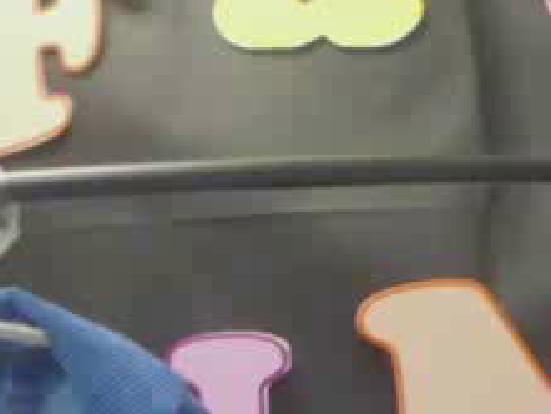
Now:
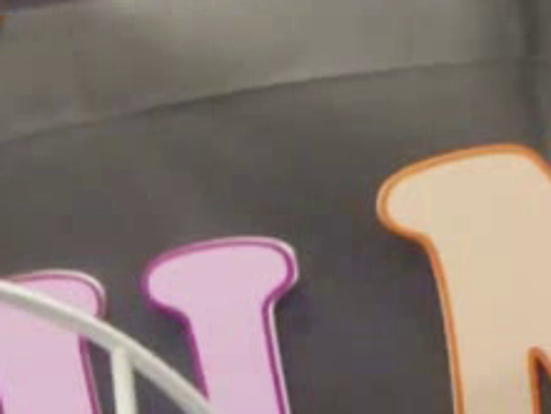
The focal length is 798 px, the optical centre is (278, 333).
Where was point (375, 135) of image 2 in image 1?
[361, 261]
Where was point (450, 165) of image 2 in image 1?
[415, 291]
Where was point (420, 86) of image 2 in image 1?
[400, 224]
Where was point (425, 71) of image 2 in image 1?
[405, 213]
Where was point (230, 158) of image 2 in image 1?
[245, 268]
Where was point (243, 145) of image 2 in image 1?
[257, 258]
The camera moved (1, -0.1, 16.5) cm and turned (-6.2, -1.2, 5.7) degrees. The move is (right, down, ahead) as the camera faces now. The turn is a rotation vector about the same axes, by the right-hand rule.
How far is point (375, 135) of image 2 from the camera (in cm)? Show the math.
In image 1: (361, 261)
Lens distortion: too large to triangulate
Depth by eye ≈ 57.7 cm
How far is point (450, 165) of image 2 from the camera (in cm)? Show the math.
In image 1: (415, 291)
Lens distortion: too large to triangulate
Depth by eye ≈ 55.2 cm
